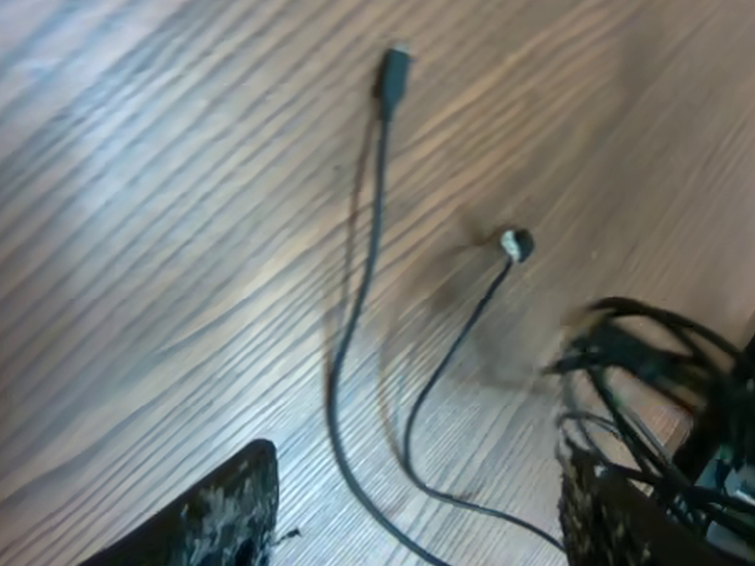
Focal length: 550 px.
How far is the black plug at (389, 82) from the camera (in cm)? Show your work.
Physical span ≈ 3.3 cm
Edge pixels: (380, 118), (399, 49)
Apparent span = sqrt((399 - 380)^2 + (118 - 49)^2) = 72 px
Distance = focal length * physical span / apparent span = 550 * 3.3 / 72 = 25.2 cm
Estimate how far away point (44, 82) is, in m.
0.182
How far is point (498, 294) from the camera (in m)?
0.319
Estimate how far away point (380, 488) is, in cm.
29.2
